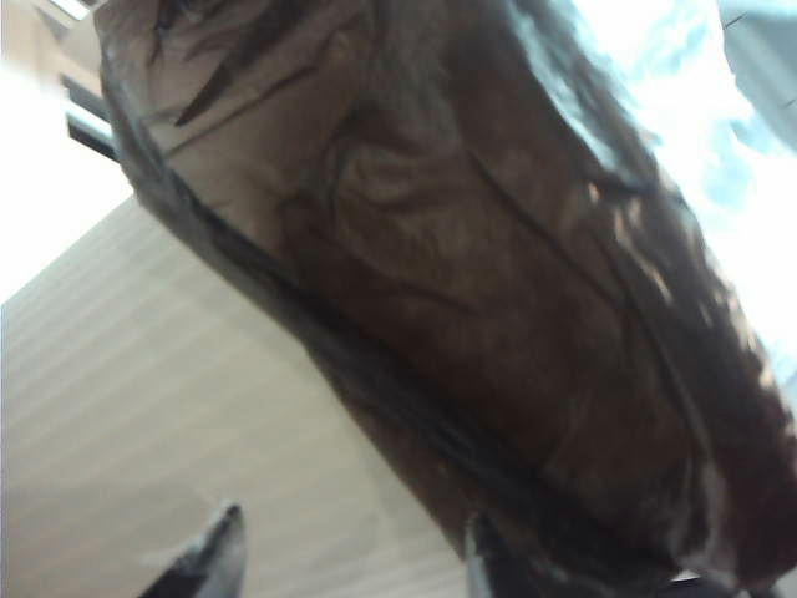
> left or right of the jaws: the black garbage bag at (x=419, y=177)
Right.
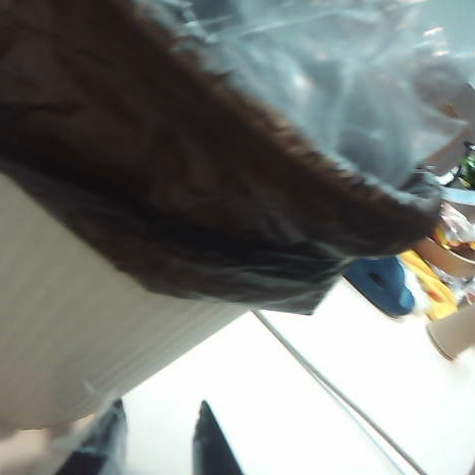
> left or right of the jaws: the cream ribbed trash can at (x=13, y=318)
Left.
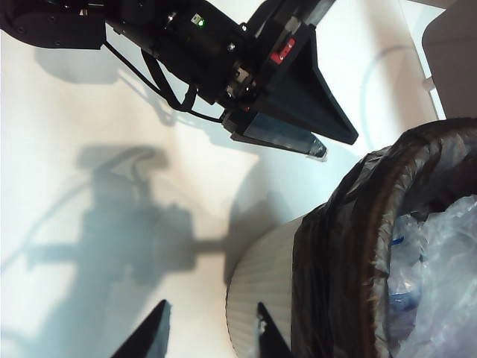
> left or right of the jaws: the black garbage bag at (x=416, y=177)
Right.
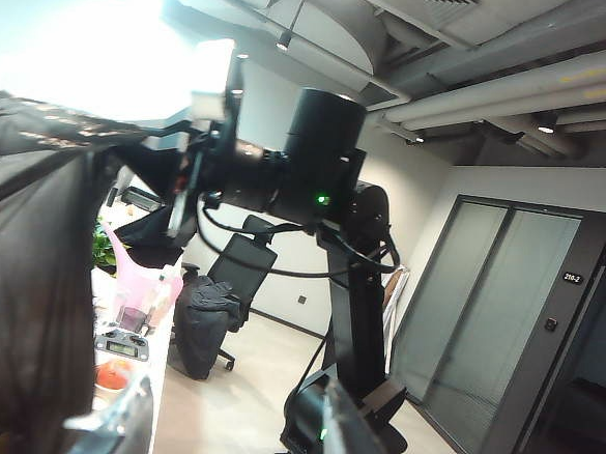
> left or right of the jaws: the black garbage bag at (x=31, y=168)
Left.
